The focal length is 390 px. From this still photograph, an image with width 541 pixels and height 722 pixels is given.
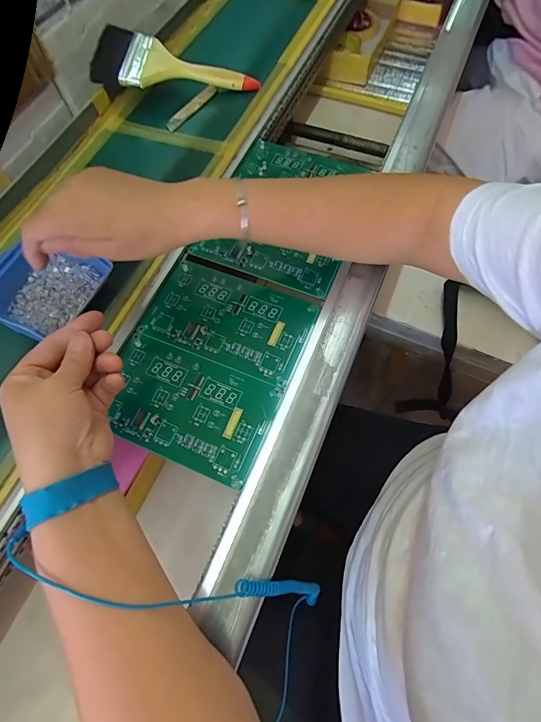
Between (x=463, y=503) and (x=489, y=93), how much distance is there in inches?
36.39

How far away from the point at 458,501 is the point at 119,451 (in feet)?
1.059

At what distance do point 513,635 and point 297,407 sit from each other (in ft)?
0.689

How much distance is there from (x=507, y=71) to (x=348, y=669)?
3.557 ft

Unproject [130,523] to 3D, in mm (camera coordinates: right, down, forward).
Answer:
(-96, 112, 268)

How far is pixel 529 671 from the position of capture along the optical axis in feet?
0.595

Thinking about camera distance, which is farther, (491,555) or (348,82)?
(348,82)

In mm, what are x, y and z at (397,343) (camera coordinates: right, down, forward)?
(225, -31, 693)

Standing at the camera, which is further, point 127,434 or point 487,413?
point 127,434

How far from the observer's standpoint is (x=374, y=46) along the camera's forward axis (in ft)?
2.727

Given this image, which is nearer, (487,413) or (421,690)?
(421,690)

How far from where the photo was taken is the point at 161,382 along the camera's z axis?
387mm

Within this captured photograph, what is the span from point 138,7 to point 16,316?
0.647m

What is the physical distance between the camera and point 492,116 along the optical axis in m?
0.829

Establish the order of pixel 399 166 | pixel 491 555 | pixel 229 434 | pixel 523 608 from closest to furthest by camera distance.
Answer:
1. pixel 523 608
2. pixel 491 555
3. pixel 229 434
4. pixel 399 166

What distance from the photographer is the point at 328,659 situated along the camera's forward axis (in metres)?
0.467

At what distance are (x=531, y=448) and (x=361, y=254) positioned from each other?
220mm

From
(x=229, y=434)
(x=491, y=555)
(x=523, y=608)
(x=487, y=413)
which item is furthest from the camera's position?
(x=229, y=434)

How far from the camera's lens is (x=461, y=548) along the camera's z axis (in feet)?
0.840

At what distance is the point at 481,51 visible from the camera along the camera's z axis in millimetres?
919

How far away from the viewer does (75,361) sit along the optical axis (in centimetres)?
30.0

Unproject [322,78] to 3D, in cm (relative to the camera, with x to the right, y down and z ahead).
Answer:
(10.4, -56.4, 77.8)

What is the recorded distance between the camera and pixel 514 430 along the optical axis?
0.956 ft
